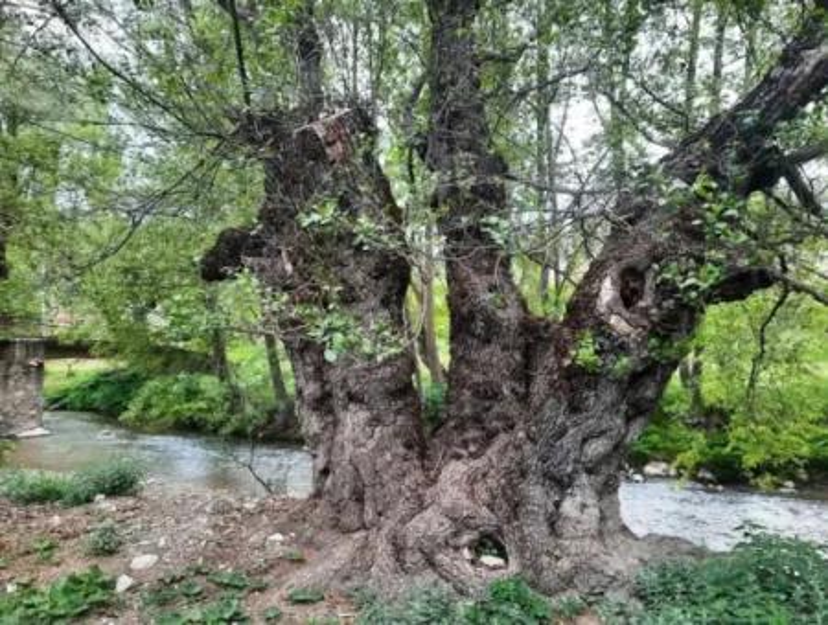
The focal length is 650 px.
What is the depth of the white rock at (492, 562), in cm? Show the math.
Endpoints: (479, 558), (506, 565)
Physical span ≈ 17.6 cm
Apparent span = √((506 - 479)² + (565 - 558)²) = 28 px
Distance from the camera = focal length × physical span / apparent span = 650 × 17.6 / 28 = 408.6 cm
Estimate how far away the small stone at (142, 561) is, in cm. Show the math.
Endpoints: (129, 564), (158, 558)
Physical span ≈ 20.5 cm
Apparent span = √((158 - 129)² + (564 - 558)²) = 30 px
Distance from the camera = focal length × physical span / apparent span = 650 × 20.5 / 30 = 444.2 cm
